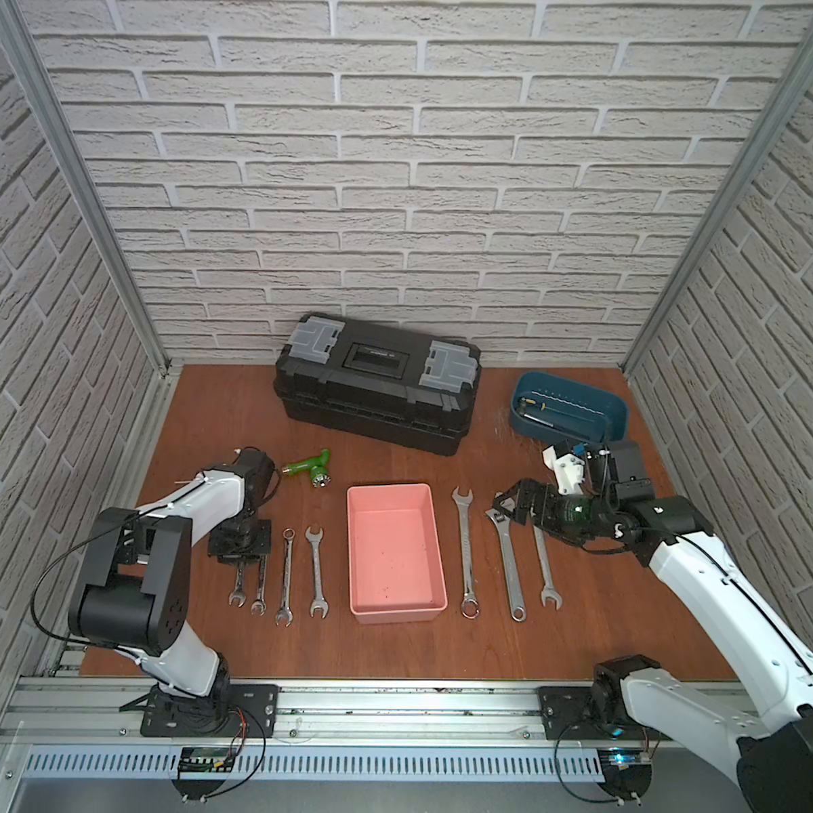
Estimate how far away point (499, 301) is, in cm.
113.2
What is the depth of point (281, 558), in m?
0.91
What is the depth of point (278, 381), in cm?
103.4
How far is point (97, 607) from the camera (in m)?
0.46
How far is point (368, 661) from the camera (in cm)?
80.5
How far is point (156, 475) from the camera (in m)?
1.03
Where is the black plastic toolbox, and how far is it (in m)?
(336, 374), 0.972 m
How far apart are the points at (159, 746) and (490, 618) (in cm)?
55.3
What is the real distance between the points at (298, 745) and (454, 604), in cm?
32.8
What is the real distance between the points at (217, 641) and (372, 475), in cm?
41.8
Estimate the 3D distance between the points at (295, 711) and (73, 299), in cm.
81.3
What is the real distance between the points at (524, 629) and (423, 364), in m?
0.51
